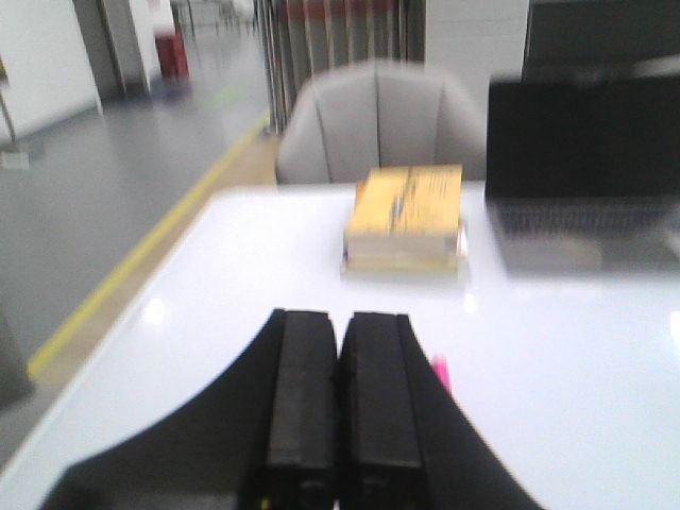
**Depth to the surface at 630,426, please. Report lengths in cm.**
Roughly 45.4 cm.

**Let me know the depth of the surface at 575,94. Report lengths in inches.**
30.6 in, roughly.

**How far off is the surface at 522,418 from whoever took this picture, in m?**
Approximately 0.470 m.

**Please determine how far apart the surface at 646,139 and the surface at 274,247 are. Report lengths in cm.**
The distance is about 58.0 cm.

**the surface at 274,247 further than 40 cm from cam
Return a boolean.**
True

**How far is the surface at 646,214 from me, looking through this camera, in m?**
Its depth is about 0.776 m.

